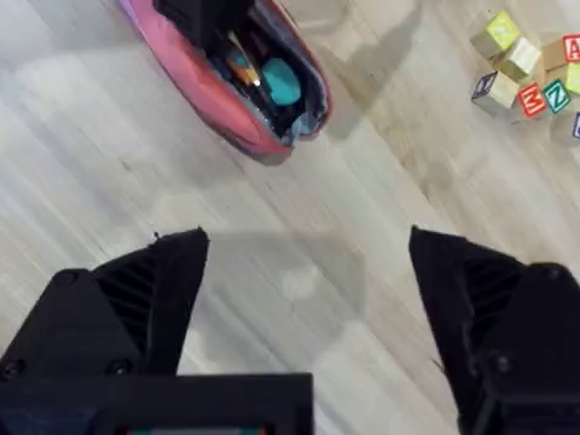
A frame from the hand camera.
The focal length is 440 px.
**Question:** Checking: how far is the spot at pixel (7,266) from my camera right now?
[a] 37.9 centimeters [b] 23.4 centimeters
**Answer:** a

**Question:** Let me know how far beyond the spot at pixel (86,112) the spot at pixel (424,61) sits along the viewing direction.
[a] 7.1 centimeters [b] 11.3 centimeters
**Answer:** a

**Question:** Out of the spot at pixel (39,357) and the spot at pixel (462,57), which is closer in?
[a] the spot at pixel (39,357) [b] the spot at pixel (462,57)
**Answer:** a

**Question:** At what distance from the camera does the spot at pixel (419,172) appear?
[a] 74.6 centimeters [b] 193.8 centimeters [c] 46.3 centimeters [d] 120.2 centimeters
**Answer:** c

**Question:** What's the camera depth reading for the spot at pixel (119,108)?
[a] 20.2 centimeters [b] 39.6 centimeters
**Answer:** b

**Question:** how far between the spot at pixel (39,357) and the spot at pixel (86,112)
[a] 22.9 centimeters [b] 32.5 centimeters [c] 16.2 centimeters
**Answer:** b

